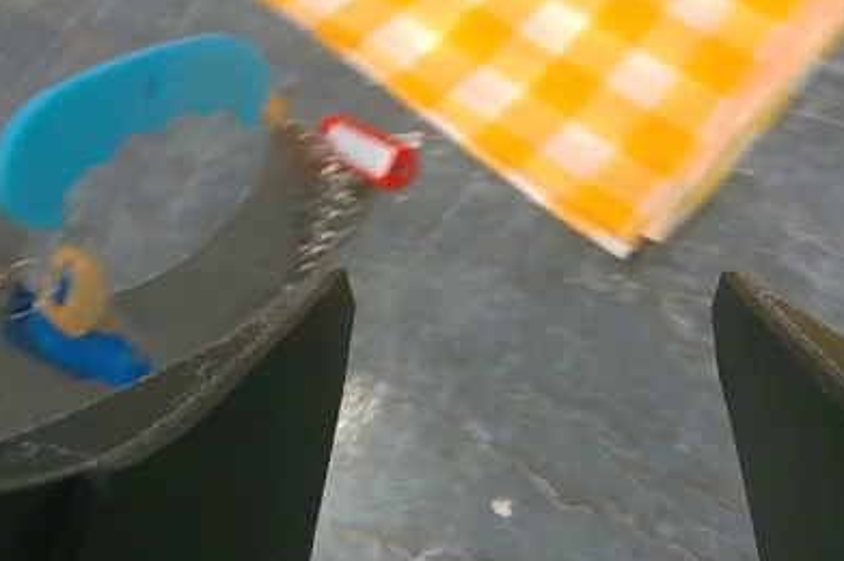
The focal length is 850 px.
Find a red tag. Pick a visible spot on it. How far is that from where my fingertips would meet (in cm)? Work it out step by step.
Where the fingertips would meet: pixel (531, 288), depth: about 14.9 cm
Red tag: pixel (380, 158), depth: about 37.2 cm
Forward = object depth - fingertip depth = 37.2 - 14.9 = 22.3 cm
Right of the fingertips: about -6.9 cm
Down from the fingertips: about -2.6 cm
Distance = sqrt(forward^2 + right^2 + down^2) = sqrt(22.3^2 + (-6.9)^2 + (-2.6)^2) = 23.5 cm
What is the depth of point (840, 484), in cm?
8.8
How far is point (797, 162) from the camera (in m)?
0.377
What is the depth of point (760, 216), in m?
0.366
